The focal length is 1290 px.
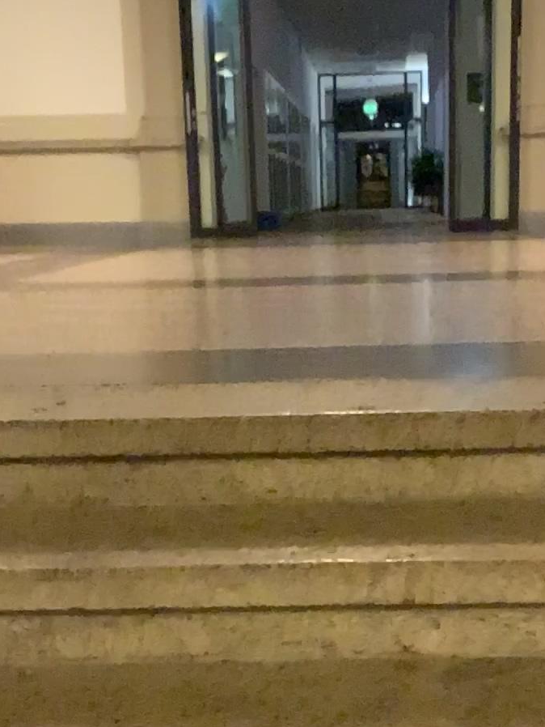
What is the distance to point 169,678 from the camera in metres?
1.77

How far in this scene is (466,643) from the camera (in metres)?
1.77

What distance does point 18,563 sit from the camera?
1.84 meters

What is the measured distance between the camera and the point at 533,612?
178cm

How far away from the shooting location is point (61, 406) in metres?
2.22

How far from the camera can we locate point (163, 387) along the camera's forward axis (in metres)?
2.28

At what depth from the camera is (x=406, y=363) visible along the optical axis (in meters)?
2.49

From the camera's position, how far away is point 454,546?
5.95ft

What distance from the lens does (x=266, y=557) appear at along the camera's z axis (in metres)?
1.82
